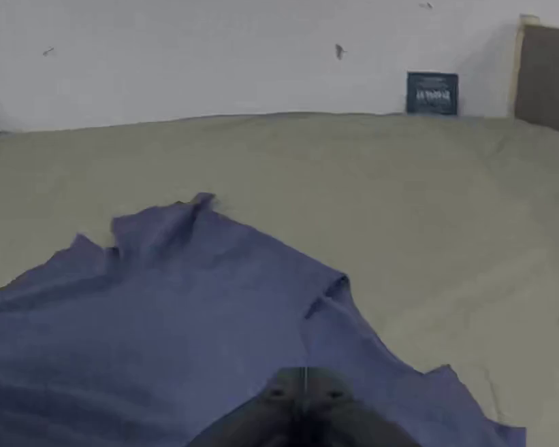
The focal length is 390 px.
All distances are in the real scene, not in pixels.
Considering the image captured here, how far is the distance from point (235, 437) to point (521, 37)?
132.8 centimetres

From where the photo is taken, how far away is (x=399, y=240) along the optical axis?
1.658ft

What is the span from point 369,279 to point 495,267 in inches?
6.58

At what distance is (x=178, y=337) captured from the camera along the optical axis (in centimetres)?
37.5

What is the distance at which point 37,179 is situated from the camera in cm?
75.6

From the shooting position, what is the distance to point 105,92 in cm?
116.9

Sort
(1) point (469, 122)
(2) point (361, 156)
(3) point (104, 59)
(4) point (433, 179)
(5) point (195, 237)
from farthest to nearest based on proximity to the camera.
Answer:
(3) point (104, 59)
(1) point (469, 122)
(2) point (361, 156)
(4) point (433, 179)
(5) point (195, 237)

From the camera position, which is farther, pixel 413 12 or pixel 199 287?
pixel 413 12

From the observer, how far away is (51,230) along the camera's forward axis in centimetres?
55.9

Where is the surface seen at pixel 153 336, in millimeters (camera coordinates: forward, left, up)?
(376, 130, -116)

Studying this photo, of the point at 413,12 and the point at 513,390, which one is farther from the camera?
the point at 413,12

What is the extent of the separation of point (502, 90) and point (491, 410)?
117.9cm

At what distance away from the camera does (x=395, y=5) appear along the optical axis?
101.0 cm

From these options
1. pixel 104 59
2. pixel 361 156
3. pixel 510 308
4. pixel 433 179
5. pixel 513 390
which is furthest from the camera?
pixel 104 59

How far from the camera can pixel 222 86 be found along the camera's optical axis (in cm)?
115.4

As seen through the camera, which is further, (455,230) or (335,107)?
(335,107)

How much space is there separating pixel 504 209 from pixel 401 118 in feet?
1.899

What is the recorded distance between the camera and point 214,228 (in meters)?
0.529

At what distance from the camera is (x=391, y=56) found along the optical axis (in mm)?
1091

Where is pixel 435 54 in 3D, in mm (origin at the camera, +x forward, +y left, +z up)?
(1076, -487, 534)

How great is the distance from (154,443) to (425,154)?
0.717 metres

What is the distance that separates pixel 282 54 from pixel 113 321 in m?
0.963

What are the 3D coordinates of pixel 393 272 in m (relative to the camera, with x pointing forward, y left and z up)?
(0.451, -0.137, -0.060)
